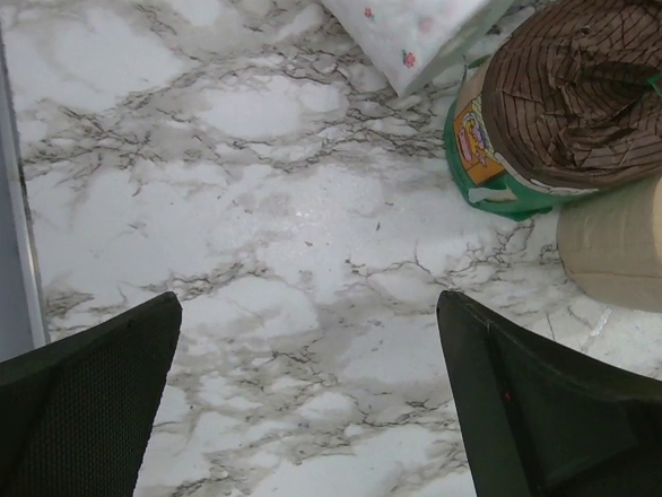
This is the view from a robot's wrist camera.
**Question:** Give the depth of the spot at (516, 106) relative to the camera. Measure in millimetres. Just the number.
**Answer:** 224

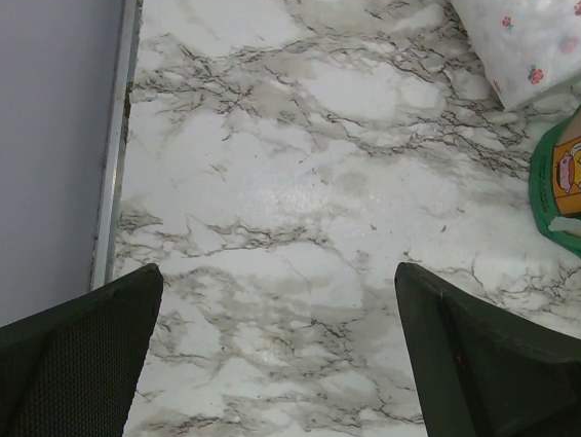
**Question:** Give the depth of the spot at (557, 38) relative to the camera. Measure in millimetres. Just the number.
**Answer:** 232

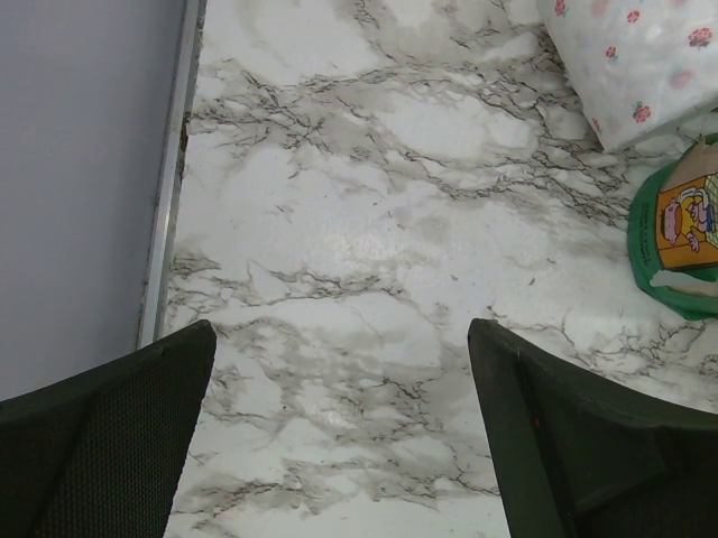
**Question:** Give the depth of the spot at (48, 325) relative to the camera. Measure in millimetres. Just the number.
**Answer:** 282

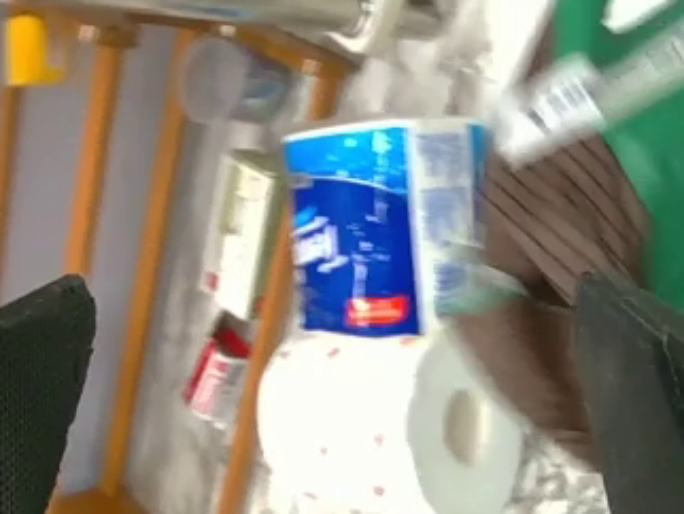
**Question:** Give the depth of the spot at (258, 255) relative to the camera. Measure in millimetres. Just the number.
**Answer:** 583

